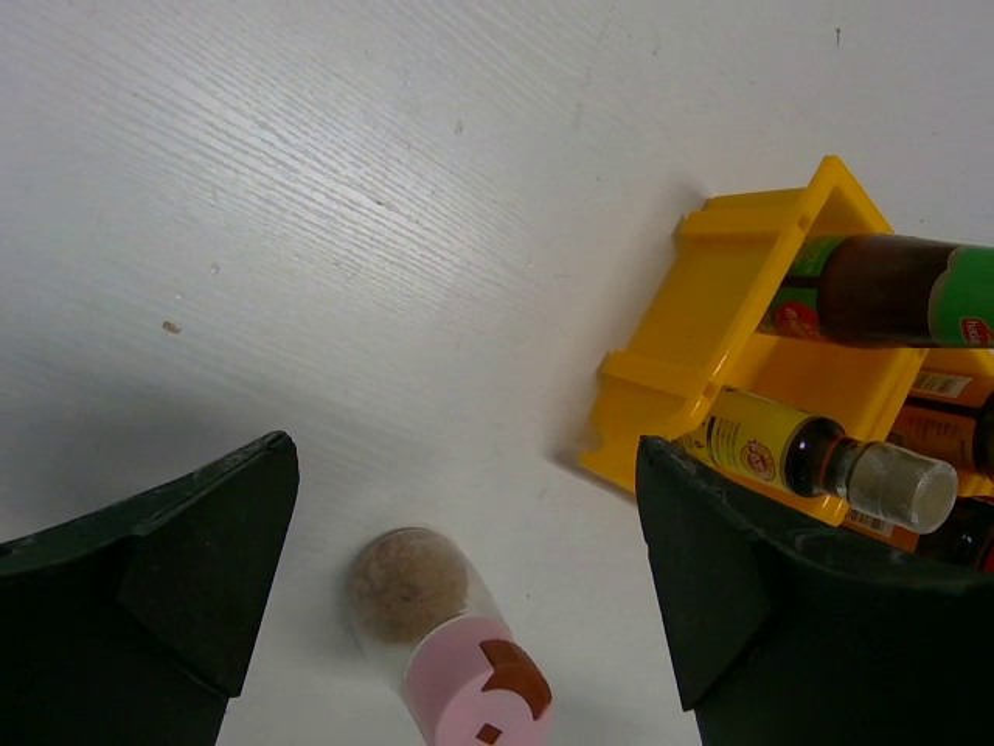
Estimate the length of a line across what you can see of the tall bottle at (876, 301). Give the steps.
Actual size ≈ 4.8 cm
Edges: (876, 346), (878, 236)
Size in the image = sqrt((878 - 876)^2 + (346 - 236)^2) = 110 px
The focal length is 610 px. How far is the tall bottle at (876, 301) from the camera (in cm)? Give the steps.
Depth = focal length * actual size / size in the image = 610 * 4.8 / 110 = 26.6 cm
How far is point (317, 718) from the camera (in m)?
0.299
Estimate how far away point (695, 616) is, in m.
0.106
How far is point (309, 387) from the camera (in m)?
0.271
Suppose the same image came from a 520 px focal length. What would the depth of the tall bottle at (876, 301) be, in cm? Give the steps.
Depth = focal length * actual size / size in the image = 520 * 4.8 / 110 = 22.7 cm
